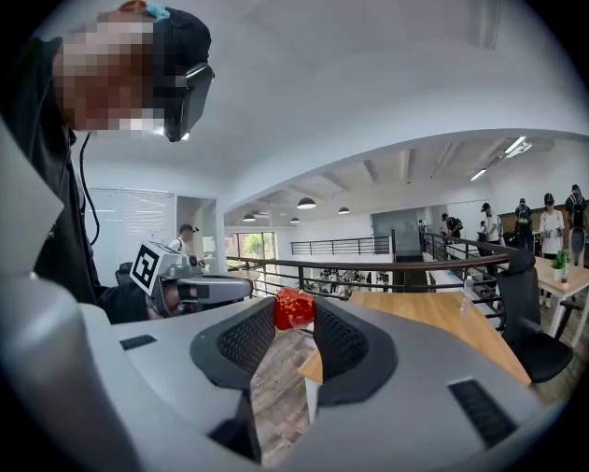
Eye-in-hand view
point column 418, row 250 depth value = 4.3 meters
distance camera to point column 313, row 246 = 6.8 meters
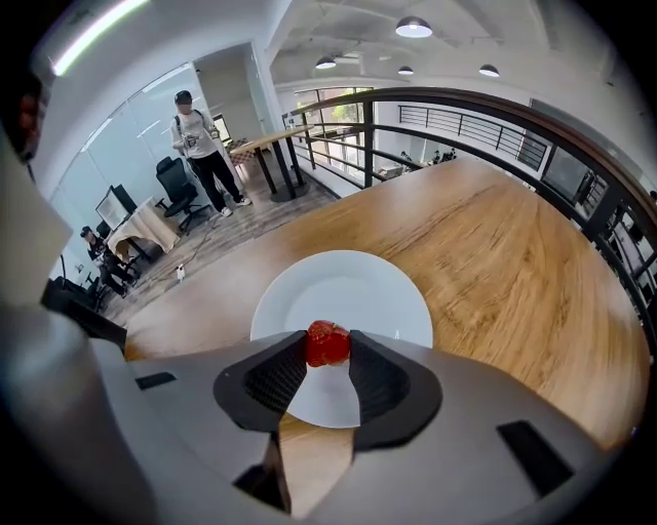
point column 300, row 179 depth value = 1.8 meters
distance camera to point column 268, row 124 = 1.8 meters
